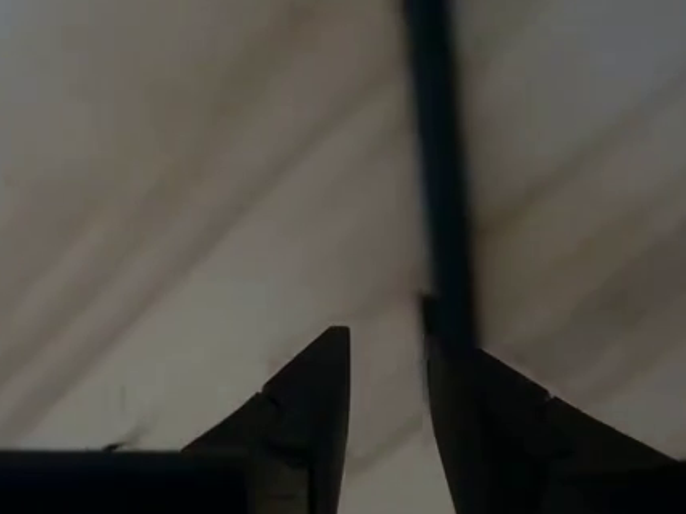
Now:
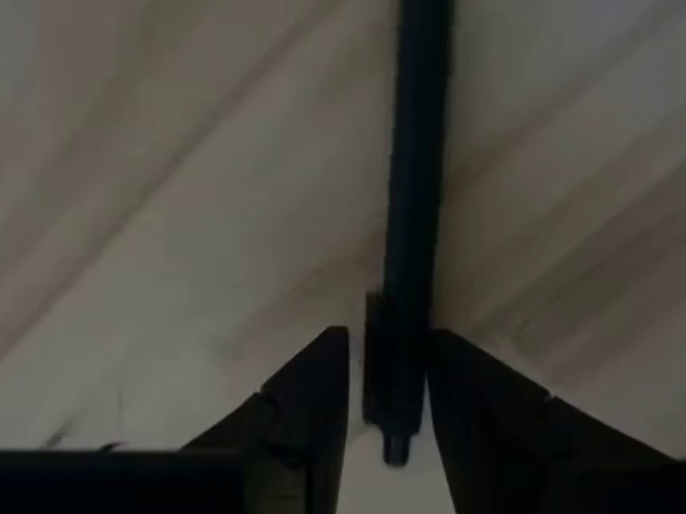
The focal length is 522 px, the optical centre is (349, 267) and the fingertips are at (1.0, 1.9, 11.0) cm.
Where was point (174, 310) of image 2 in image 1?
[243, 328]
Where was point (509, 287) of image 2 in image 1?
[537, 316]
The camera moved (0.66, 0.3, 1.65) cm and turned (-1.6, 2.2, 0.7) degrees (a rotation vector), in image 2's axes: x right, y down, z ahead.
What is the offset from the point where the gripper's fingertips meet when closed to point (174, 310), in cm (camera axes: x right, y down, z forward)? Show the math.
Match in image 1: (243, 328)
Lens distortion: small
Without the rotation = (243, 328) rotated by (1.6, -2.2, -0.7) degrees = (223, 315)
Disparity in x = 223 − 174 = 49 px
Pixels from centre = 223 − 349 = -126 px
Depth = (focal length × move right − pixels from centre × move ahead) ÷ disparity = (522 × 0.66 − (-126) × 1.65) ÷ 49 = (344.52 − (-207.9)) ÷ 49 = 552.42 ÷ 49 = 11.3 cm
Right of the camera = (x − centre x) × depth ÷ focal length = (174 − 349) × 11.3 ÷ 522 = -3.8 cm
Down from the camera = (y − centre y) × depth ÷ focal length = (310 − 267) × 11.3 ÷ 522 = 0.9 cm
Offset = (right, down, depth) − fingertips = (-3.8, 0.9, 11.3) − (1.0, 1.9, 11.0) = (-4.8, -1.0, 0.3) cm
Between the fingers? maybe
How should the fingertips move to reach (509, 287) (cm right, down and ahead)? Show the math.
Match in image 1: (537, 316)
Lens distortion: small, but the parallax is too slight for a reliable depth
Estimated depth ≈ 10.9 cm
Right of the camera = (x − centre x) × depth ÷ focal length = (509 − 349) × 10.9 ÷ 522 = 3.3 cm
Down from the camera = (y − centre y) × depth ÷ focal length = (287 − 267) × 10.9 ÷ 522 = 0.4 cm
Offset = (right, down, depth) − fingertips = (3.3, 0.4, 10.9) − (1.0, 1.9, 11.0) = (2.3, -1.5, -0.1) cm
Between the fingers? maybe
